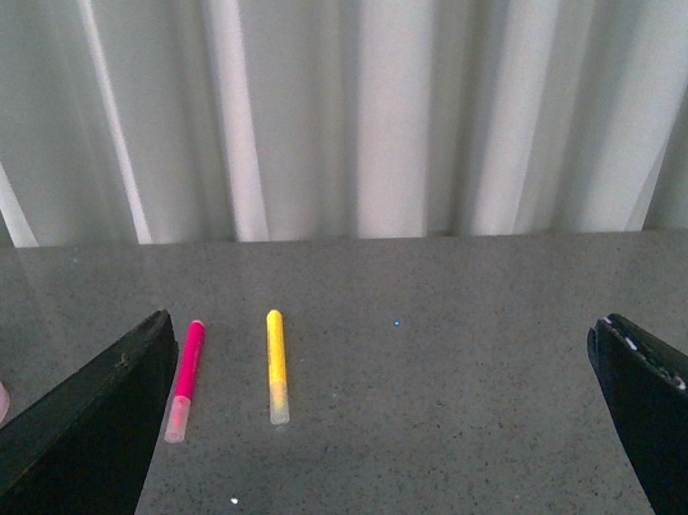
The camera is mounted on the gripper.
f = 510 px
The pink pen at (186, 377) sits 0.45 m from the camera.
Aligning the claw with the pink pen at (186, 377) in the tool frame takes 0.14 m to the left and 0.28 m down.
